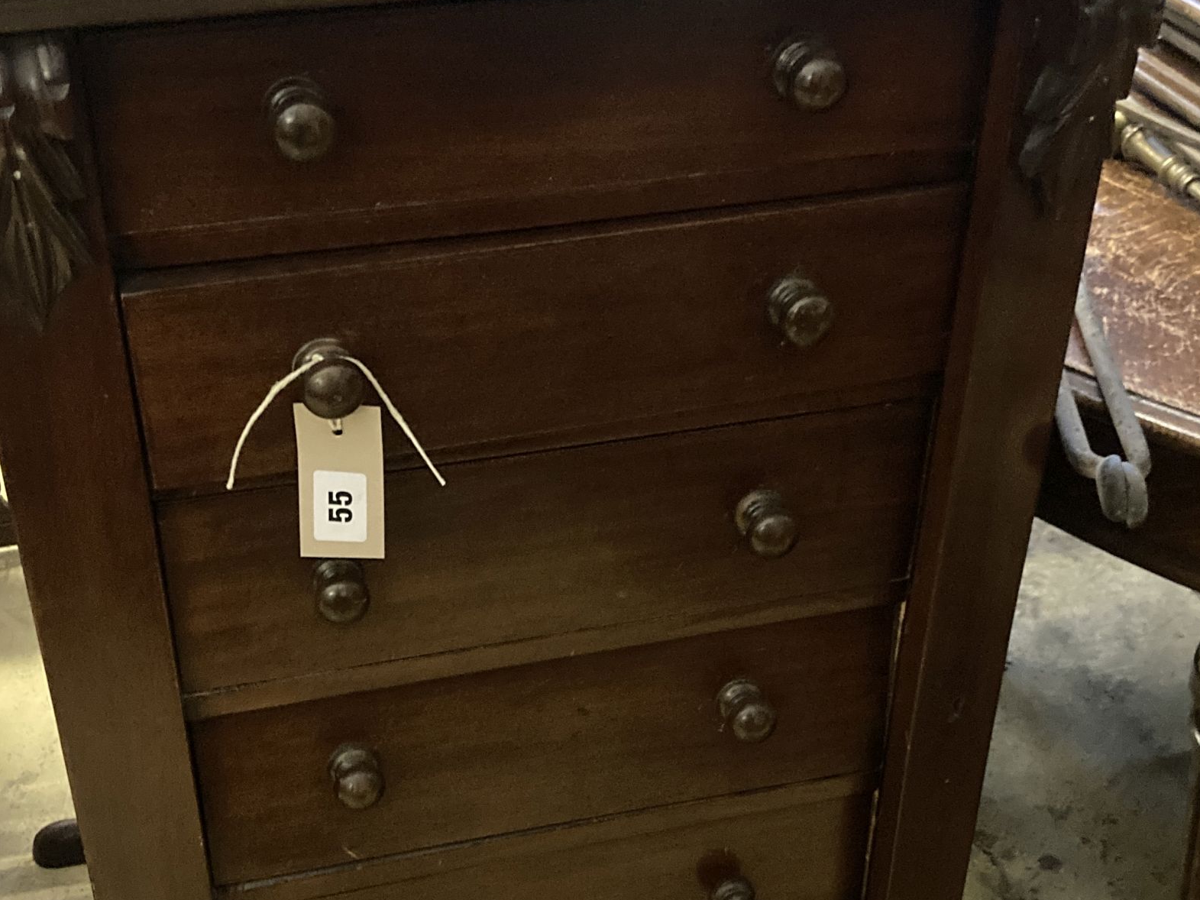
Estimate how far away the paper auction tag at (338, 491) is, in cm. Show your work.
Edge pixels: (357, 408), (364, 559)
True size ≈ 7.2 cm
Size in pixels = √((364 − 357)² + (559 − 408)²) = 151 px
Focal length ≈ 1580 px
Depth = focal length × true size ÷ size in pixels = 1580 × 7.2 ÷ 151 = 75.3 cm
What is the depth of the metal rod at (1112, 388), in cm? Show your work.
Edge pixels: (1078, 290), (1145, 475)
True size ≈ 12.3 cm
Size in pixels = √((1145 − 1078)² + (475 − 290)²) = 197 px
Depth = focal length × true size ÷ size in pixels = 1580 × 12.3 ÷ 197 = 98.6 cm
